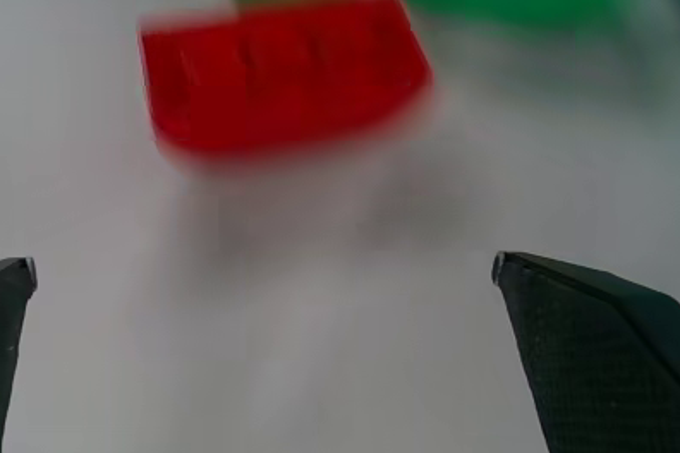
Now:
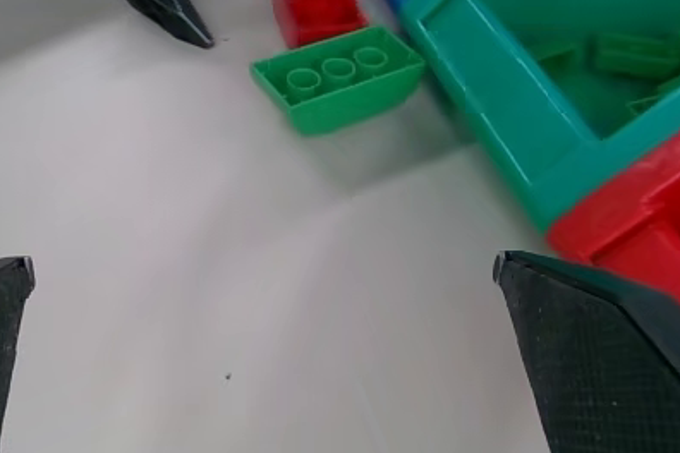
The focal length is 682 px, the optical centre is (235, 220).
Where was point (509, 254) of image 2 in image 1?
on the gripper
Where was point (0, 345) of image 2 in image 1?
on the gripper
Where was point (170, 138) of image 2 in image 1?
hidden
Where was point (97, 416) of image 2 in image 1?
[119, 450]
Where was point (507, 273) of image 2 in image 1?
on the gripper
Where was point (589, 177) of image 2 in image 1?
out of view
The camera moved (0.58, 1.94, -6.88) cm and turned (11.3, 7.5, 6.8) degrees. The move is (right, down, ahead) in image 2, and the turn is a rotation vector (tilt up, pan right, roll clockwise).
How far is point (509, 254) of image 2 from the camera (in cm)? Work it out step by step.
Match in image 1: it moves with the camera, so can't triangulate
Depth by eye ≈ 10.3 cm
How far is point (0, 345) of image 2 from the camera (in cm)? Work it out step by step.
Match in image 1: it moves with the camera, so can't triangulate
Depth by eye ≈ 8.6 cm
